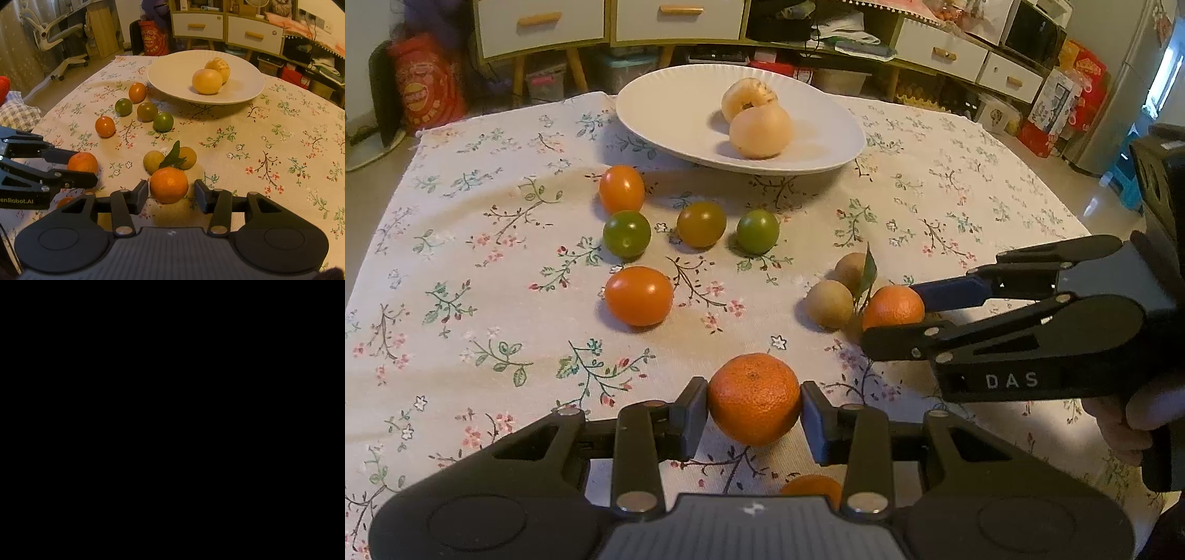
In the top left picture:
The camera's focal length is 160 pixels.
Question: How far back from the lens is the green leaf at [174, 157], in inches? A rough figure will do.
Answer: 7 inches

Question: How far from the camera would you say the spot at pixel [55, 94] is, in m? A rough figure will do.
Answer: 1.13 meters

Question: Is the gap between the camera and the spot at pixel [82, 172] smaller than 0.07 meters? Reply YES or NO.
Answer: NO

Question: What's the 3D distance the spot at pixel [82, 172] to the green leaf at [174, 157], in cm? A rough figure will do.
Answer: 10 centimeters

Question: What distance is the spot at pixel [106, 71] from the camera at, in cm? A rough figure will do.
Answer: 39 centimeters

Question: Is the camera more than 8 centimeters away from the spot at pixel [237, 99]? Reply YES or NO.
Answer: YES

